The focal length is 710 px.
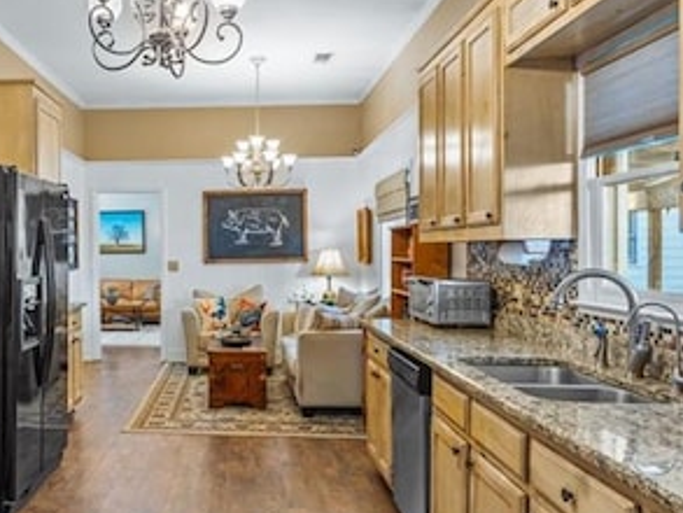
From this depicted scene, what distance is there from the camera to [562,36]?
9.24 ft

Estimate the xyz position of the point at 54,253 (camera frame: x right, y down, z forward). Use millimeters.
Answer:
(-1695, -19, 3947)

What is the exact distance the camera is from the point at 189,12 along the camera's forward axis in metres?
2.63

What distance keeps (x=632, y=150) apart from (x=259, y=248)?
5816 millimetres

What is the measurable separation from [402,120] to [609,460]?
16.3 ft

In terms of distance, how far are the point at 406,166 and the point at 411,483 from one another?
3.38m

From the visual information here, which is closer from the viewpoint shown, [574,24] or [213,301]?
[574,24]

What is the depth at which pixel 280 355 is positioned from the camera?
7.34m

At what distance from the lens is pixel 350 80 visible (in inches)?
297

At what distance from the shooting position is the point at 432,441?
307 centimetres

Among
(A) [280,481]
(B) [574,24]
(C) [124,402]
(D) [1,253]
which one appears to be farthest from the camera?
(C) [124,402]

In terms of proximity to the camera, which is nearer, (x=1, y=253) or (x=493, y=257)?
(x=1, y=253)

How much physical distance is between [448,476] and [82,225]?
20.2ft

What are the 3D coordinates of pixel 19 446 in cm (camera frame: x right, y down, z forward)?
(-165, 98, 338)

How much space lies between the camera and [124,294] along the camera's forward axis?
1166 centimetres

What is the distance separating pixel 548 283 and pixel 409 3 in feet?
8.58

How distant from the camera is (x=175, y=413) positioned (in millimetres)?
5631

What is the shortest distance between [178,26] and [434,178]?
6.27 ft

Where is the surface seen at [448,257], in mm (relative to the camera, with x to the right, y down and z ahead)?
(706, 11, 5293)

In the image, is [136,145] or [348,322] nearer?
[348,322]

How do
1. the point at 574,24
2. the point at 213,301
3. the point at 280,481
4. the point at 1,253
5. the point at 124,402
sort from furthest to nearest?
the point at 213,301
the point at 124,402
the point at 280,481
the point at 1,253
the point at 574,24

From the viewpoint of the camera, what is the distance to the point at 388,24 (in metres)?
5.78

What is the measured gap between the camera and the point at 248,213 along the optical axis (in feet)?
27.8
